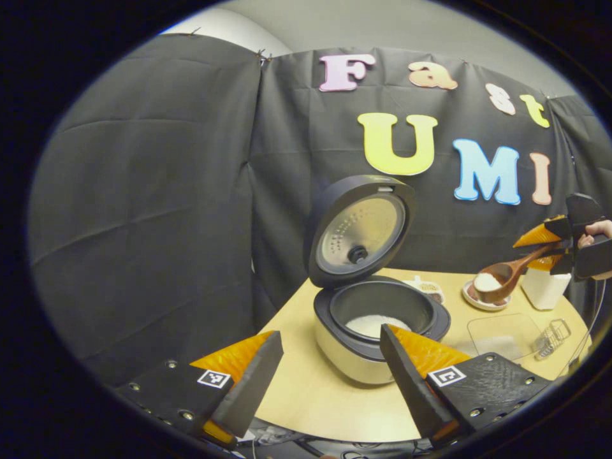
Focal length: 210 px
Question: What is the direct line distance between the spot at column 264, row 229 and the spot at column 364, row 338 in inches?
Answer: 32.9 in.

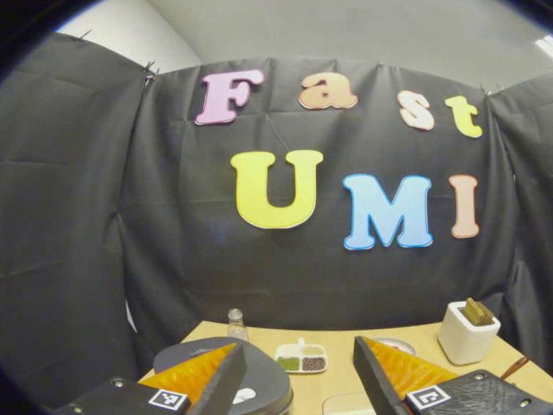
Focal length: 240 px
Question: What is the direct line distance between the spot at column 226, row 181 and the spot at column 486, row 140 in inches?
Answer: 52.7 in.

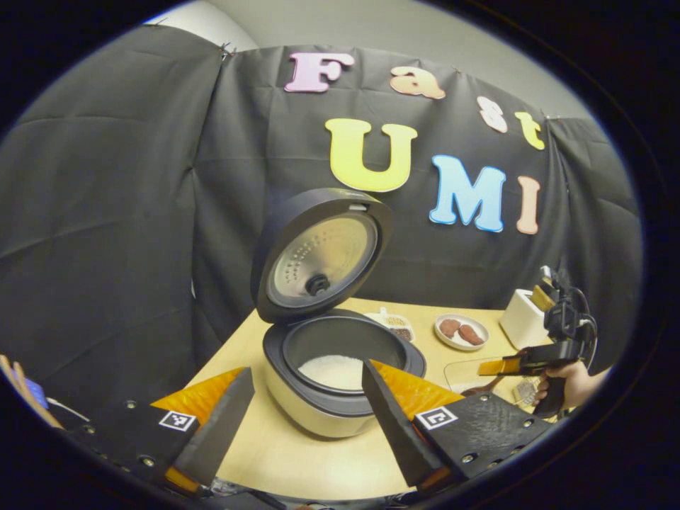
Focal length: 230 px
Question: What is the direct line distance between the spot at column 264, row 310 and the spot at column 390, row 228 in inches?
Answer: 10.3 in.

